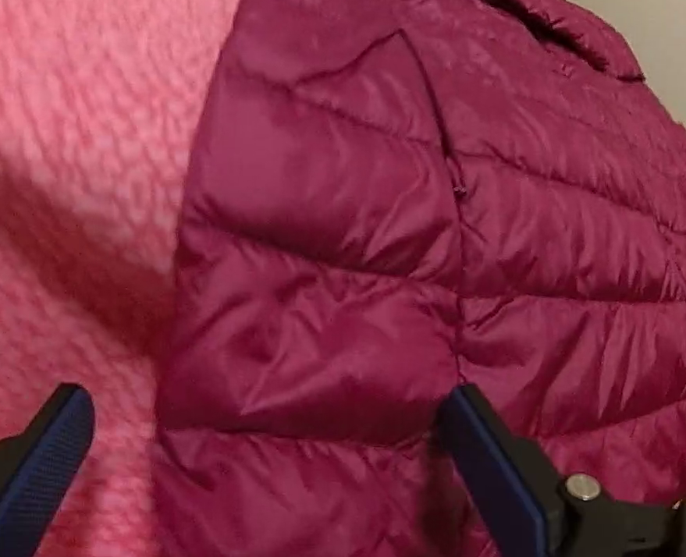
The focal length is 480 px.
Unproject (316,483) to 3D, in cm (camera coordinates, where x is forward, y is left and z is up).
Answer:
(9.3, 0.4, -4.3)

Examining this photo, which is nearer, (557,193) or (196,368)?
(196,368)

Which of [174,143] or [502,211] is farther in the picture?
[502,211]

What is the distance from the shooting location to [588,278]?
0.14 meters

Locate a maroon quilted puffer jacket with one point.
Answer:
(380,225)

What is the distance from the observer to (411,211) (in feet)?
0.37

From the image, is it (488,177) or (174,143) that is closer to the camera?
(174,143)

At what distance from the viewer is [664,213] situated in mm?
200

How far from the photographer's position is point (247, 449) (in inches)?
3.57

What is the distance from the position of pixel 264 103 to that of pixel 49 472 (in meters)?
0.09

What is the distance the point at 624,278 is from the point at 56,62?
0.19m

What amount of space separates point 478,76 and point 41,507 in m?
0.19

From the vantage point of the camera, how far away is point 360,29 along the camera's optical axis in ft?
0.48

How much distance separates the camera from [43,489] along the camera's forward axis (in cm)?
6.6

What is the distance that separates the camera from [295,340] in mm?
98

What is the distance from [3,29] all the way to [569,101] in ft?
0.78

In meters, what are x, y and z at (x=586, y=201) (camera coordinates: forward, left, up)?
(0.153, -0.088, 0.026)

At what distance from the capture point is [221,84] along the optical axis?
0.11 m
